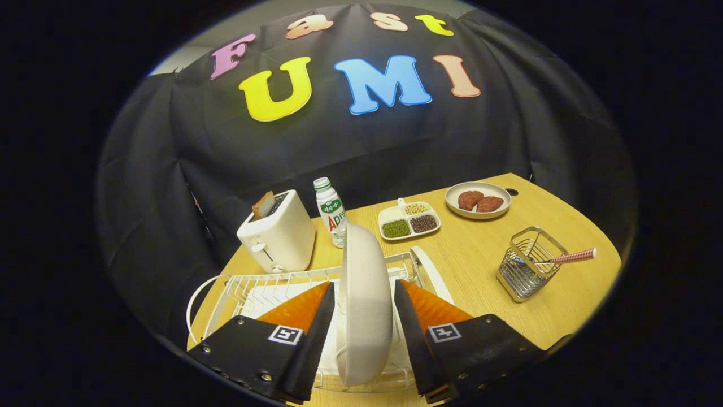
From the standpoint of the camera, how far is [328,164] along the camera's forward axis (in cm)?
66.8

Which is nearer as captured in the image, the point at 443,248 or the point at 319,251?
the point at 443,248

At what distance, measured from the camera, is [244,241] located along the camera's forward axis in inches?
12.72

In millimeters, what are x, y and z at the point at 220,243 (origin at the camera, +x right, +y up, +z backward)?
(-756, -192, -723)

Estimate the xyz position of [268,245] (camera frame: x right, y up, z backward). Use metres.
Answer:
(-0.199, -0.081, -0.332)

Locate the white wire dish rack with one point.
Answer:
(248, 288)

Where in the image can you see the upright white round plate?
(364,299)

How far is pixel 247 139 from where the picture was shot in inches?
21.89

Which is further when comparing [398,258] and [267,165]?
[267,165]

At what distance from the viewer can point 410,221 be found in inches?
18.80

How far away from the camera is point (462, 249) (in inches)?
13.55

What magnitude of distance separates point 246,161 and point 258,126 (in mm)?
166

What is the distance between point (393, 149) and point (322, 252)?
1.651 feet

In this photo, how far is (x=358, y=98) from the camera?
1.880ft

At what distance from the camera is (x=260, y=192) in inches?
26.17

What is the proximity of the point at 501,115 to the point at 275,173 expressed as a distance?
42.82 inches

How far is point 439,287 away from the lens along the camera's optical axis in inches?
5.92

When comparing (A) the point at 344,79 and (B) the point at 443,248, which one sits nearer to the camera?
(B) the point at 443,248

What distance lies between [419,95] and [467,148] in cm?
34.0
